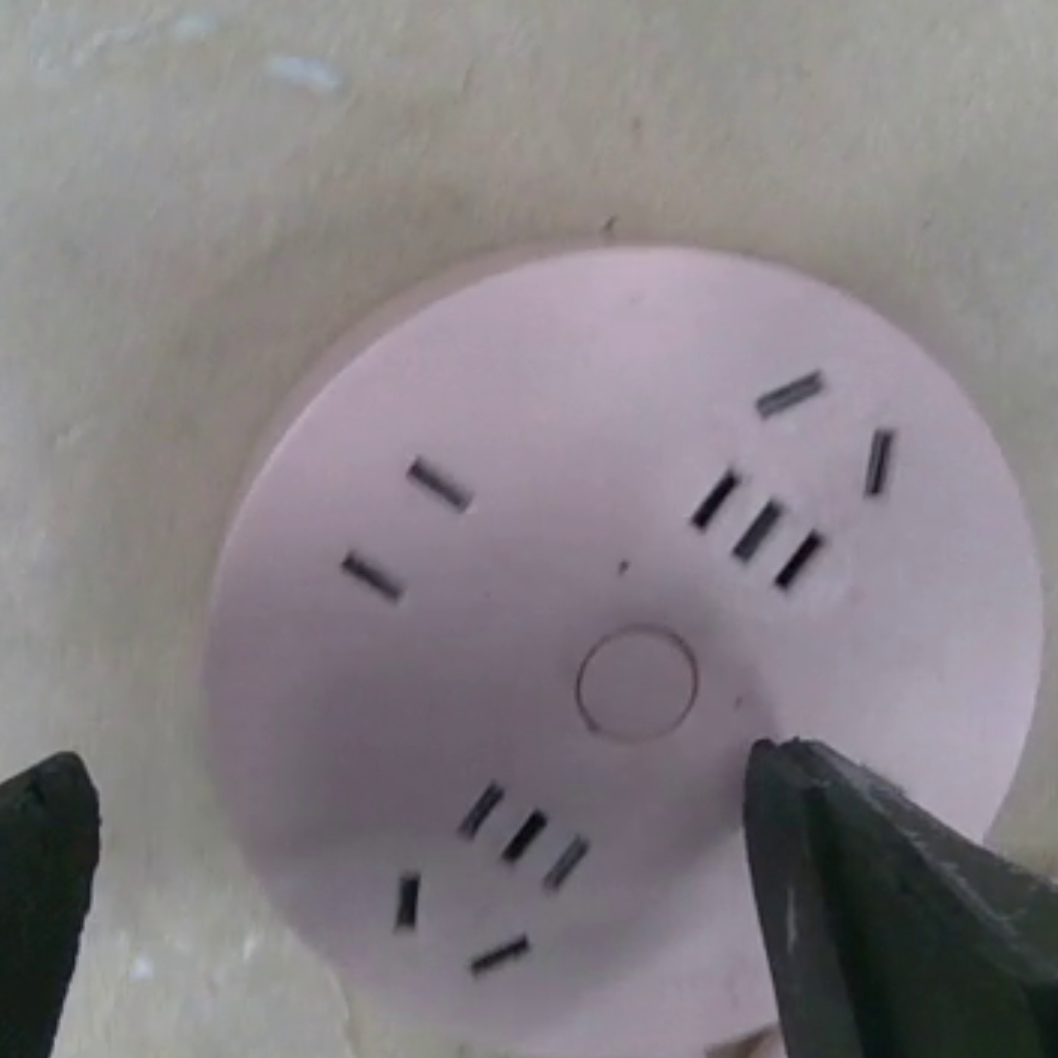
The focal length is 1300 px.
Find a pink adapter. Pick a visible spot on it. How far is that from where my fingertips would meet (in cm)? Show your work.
Where the fingertips would meet: at (440, 762), depth ≈ 14.8 cm
Pink adapter: at (626, 539), depth ≈ 14.5 cm
Ahead = object depth - fingertip depth = 14.5 - 14.8 = -0.3 cm
Right of the fingertips ≈ 2.1 cm
Down from the fingertips ≈ -2.5 cm
Distance = √(ahead² + right² + down²) = √((-0.3)² + 2.1² + (-2.5)²) = 3.3 cm
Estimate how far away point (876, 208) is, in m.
0.17
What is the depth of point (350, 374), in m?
0.14
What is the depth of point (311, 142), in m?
0.16
